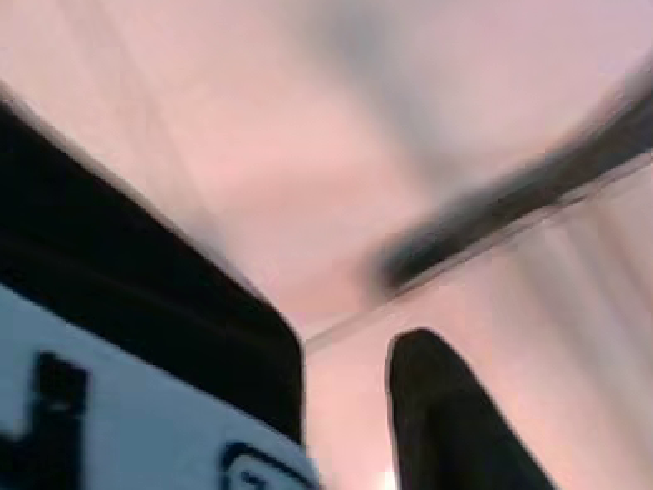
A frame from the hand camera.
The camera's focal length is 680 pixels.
Input: Any idea how far the surface at <115, 42> is from the surface at <113, 49>? Give it in cm.
Output: 0.7 cm
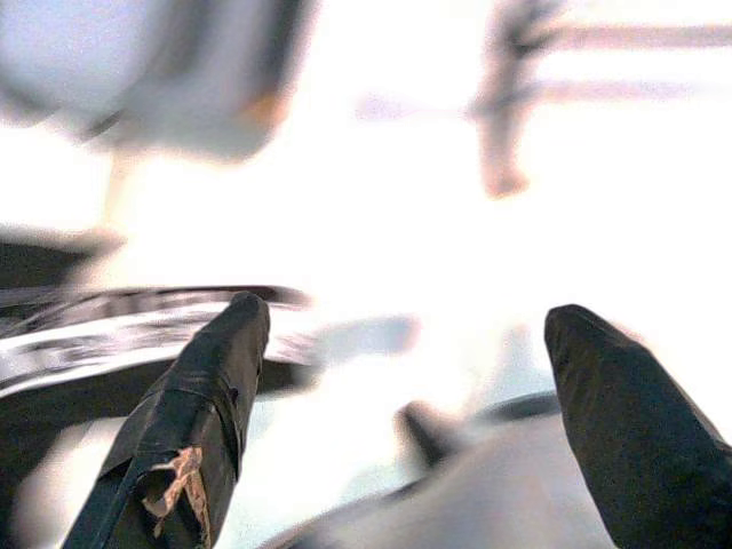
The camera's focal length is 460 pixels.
Input: Any idea how far the surface at <444, 408> is from the surface at <658, 404>? Give it in cm.
Output: 56.2 cm
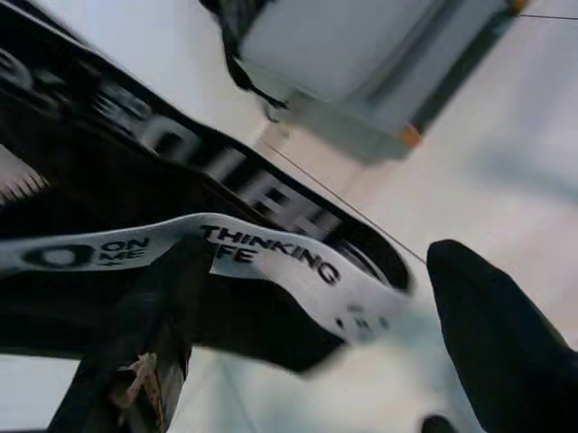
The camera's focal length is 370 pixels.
Input: Any idea how far the surface at <390, 60> is from the surface at <256, 23>? Give it in cm.
Output: 30.3 cm
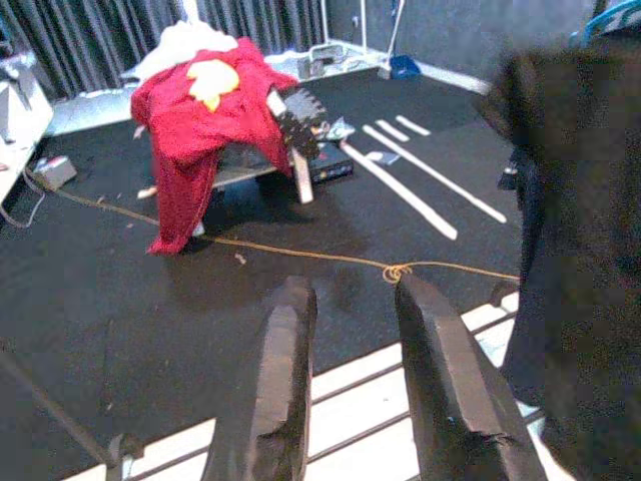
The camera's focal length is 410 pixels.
Input: Any idea how far the surface at <164, 431> is from the surface at <179, 437>? Give it in cm.
Output: 3.7 cm
